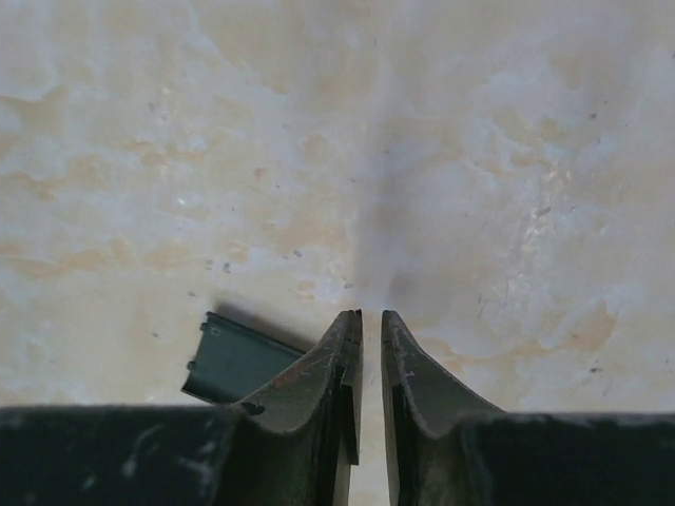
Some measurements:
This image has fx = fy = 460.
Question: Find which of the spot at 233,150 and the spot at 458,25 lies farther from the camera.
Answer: It would be the spot at 233,150.

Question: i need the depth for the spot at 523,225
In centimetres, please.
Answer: About 15.2 centimeters.

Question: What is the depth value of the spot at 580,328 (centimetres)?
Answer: The camera is 16.0 centimeters from the spot at 580,328.

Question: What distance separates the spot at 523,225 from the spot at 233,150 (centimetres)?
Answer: It's about 10.4 centimeters.

